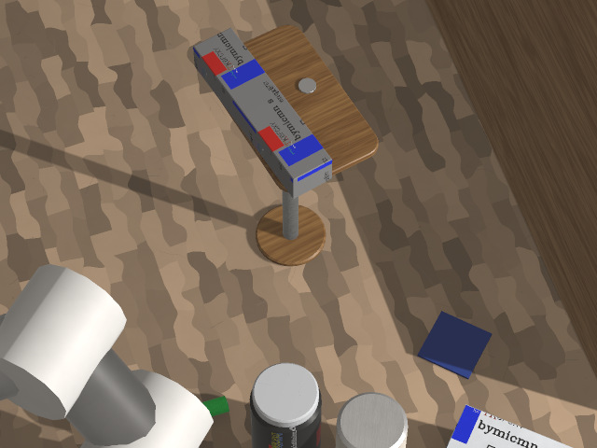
1. Less than 0.88 m between the lens and pixel column 337, row 390?
No.
2. Find the distance between the box at pixel column 263, row 113 and the camera.
1.88 m.
3. What distance separates the tile at pixel column 454, row 344 from the camera?
2.08 m.
4. Is the coin at pixel column 307, row 85 at a shallower depth than pixel column 296, row 17?
Yes.
5. Farther one, pixel column 438, row 78 or the jar at pixel column 285, row 408?
Pixel column 438, row 78.
